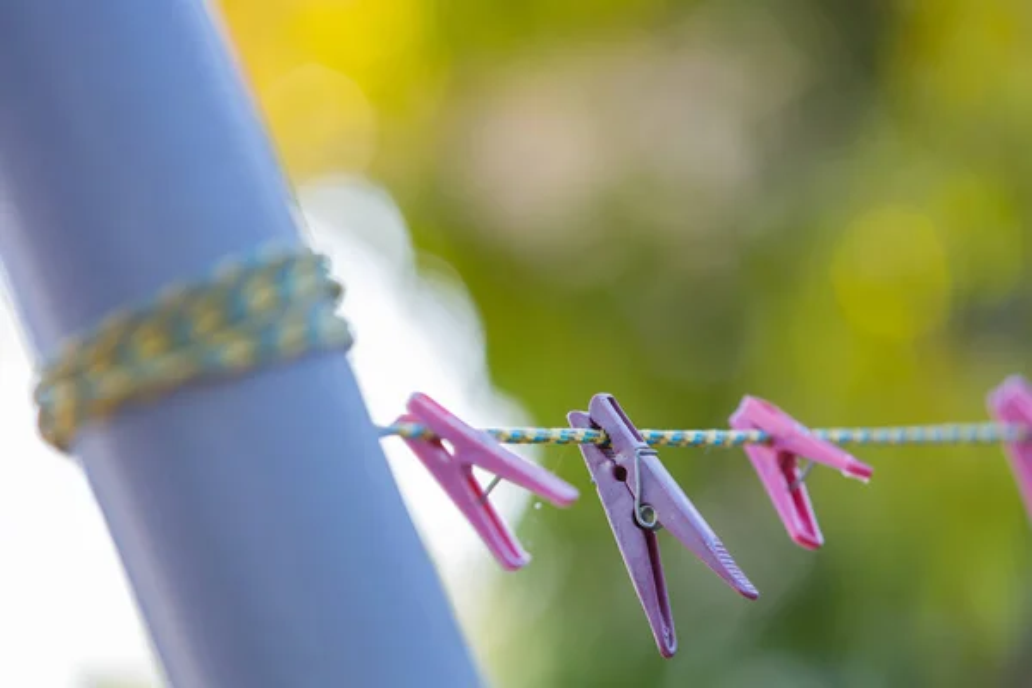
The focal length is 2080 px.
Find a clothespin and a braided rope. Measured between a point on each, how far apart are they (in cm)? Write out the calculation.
Clothespin: pixel (645, 515), depth ≈ 56.0 cm
Braided rope: pixel (193, 339), depth ≈ 42.4 cm
Difference in the image plane ≈ 11.1 cm
Depth difference = 56.0 - 42.4 = 13.6 cm
Total distance = √(difference in the image plane² + depth difference²) = √(11.1² + 13.6²) = 17.6 cm
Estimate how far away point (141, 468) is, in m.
0.424
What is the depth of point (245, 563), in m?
0.422
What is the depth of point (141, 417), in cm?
42.4
